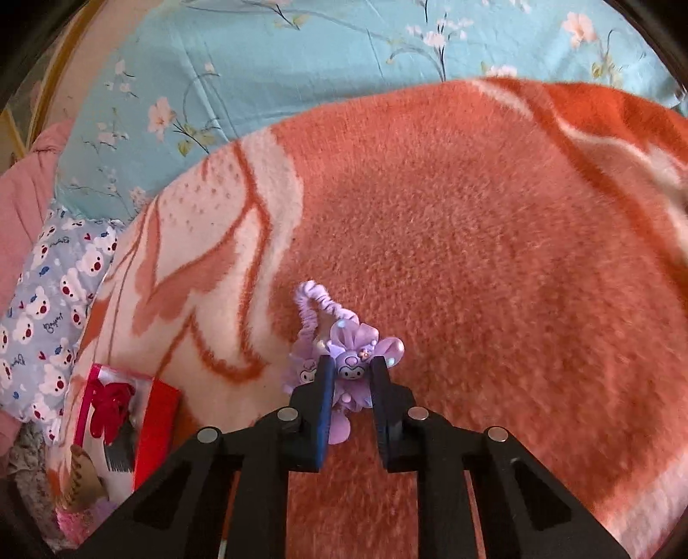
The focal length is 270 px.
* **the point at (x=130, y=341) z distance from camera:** 248 millimetres.
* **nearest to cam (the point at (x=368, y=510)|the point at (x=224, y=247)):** The point at (x=368, y=510).
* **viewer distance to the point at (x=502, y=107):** 170 millimetres.
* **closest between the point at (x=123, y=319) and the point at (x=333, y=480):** The point at (x=333, y=480).
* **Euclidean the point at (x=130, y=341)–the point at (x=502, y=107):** 489 millimetres.
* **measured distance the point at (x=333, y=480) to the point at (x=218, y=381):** 124 millimetres.
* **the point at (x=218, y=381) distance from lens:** 183 millimetres.
